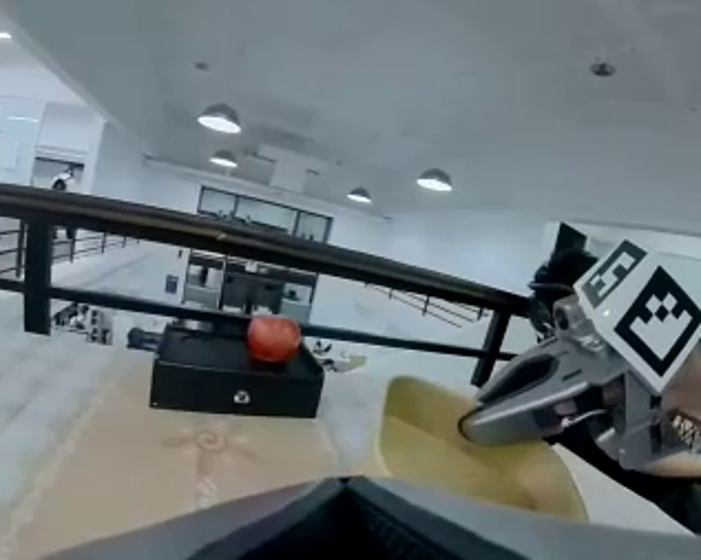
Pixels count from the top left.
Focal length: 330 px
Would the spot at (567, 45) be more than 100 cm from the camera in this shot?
Yes.
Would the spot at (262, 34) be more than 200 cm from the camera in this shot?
Yes.
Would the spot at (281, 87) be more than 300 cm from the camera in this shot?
Yes.
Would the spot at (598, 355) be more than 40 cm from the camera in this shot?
No.
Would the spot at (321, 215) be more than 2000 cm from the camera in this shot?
No.
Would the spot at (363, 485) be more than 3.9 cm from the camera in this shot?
Yes.
